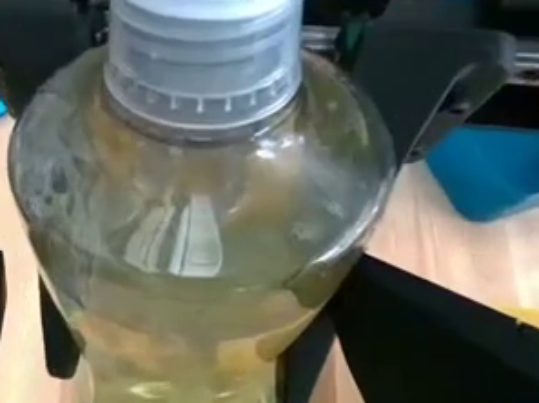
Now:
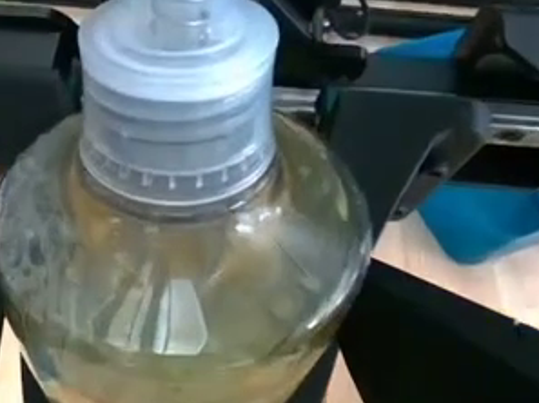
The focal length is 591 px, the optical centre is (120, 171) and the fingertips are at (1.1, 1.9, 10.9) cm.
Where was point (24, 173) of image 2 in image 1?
[44, 106]
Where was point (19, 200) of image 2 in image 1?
[40, 131]
